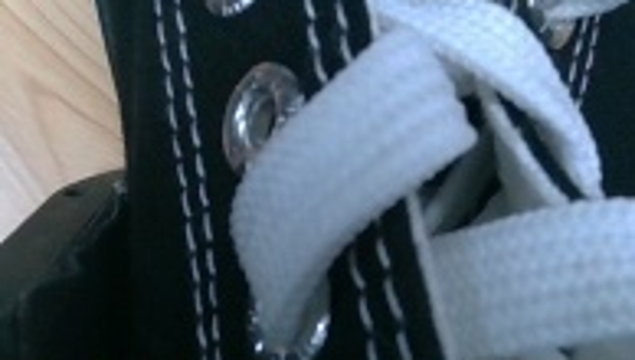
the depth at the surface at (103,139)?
Estimated at 18.6 centimetres.
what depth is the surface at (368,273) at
Roughly 5.6 centimetres.
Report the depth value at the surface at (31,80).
18.7 centimetres.
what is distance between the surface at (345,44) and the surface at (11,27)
Straight line: 15.5 centimetres.
